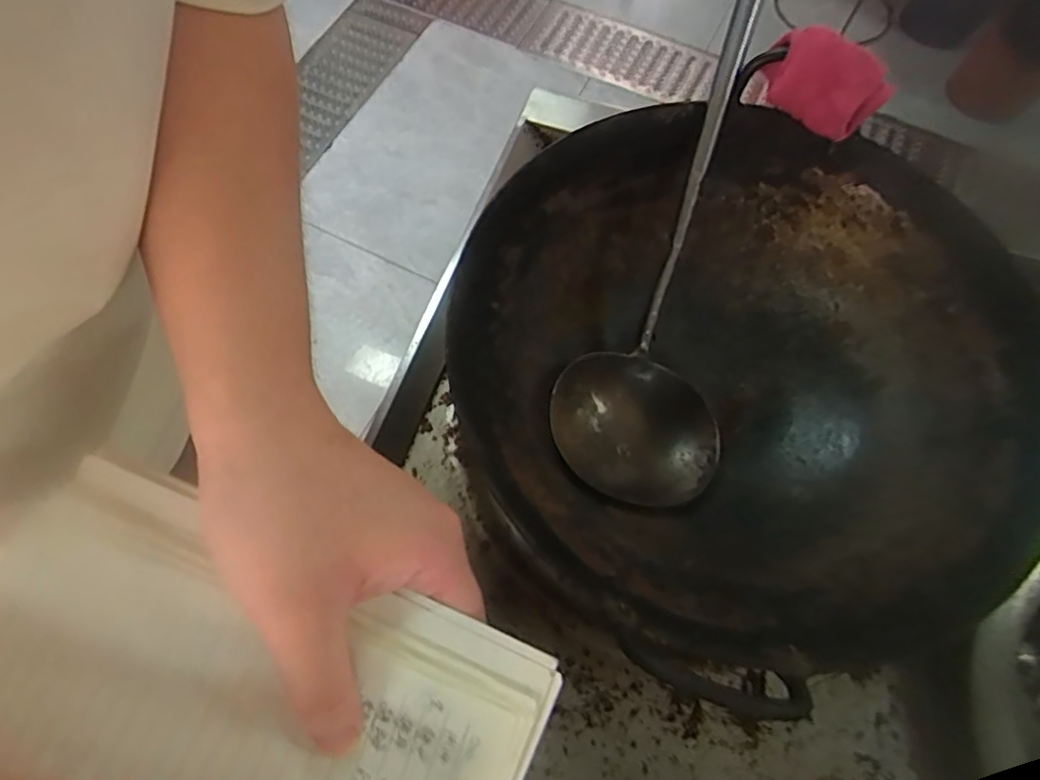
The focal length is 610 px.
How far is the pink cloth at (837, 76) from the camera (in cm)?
44.6
